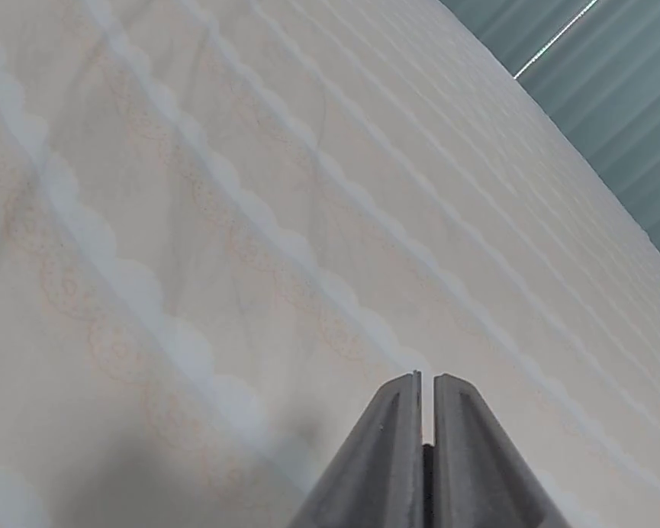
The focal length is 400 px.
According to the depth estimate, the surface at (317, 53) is thirteen inches from the camera.
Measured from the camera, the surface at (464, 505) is two inches away.
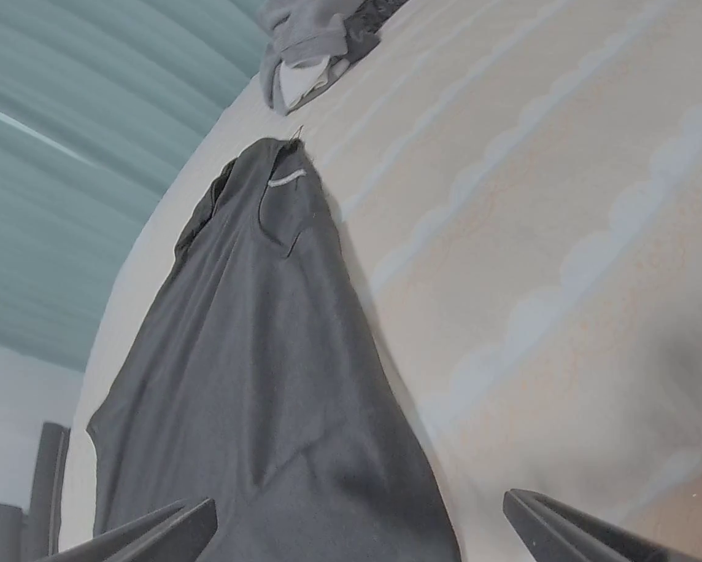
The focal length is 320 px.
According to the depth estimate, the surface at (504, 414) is four inches from the camera.
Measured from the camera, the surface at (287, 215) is ten inches away.
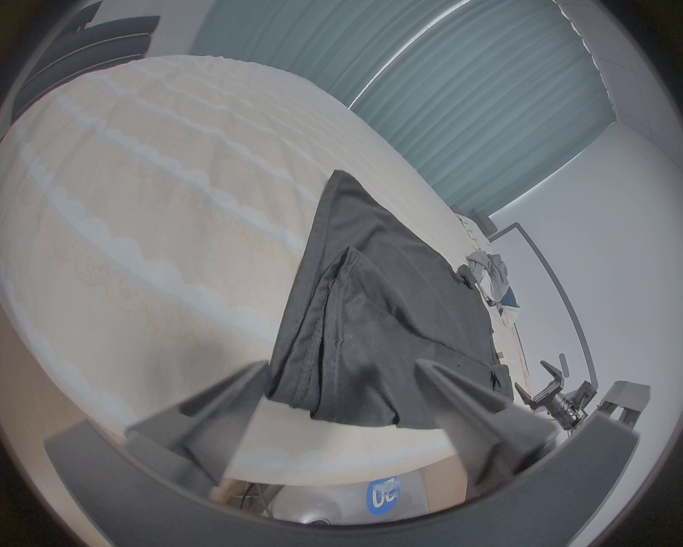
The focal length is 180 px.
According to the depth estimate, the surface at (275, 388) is four inches from the camera.
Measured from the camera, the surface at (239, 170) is six inches away.
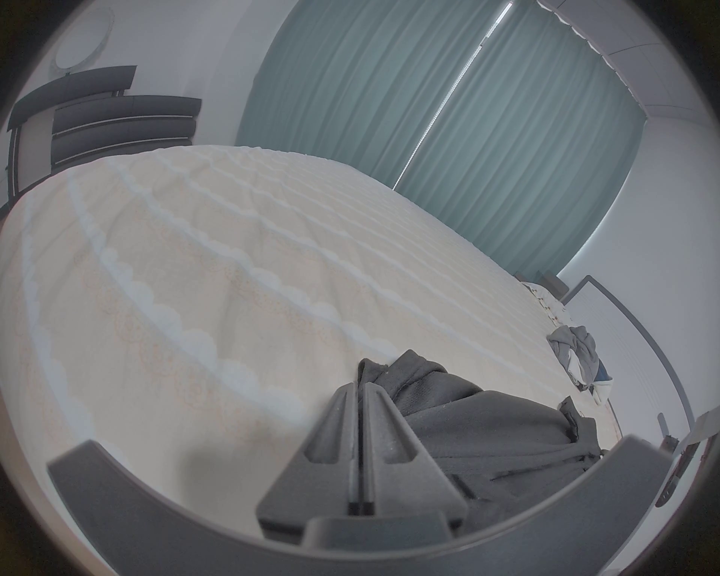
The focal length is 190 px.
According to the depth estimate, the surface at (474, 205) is fifty-three inches from the camera.
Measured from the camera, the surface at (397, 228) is eighteen inches away.
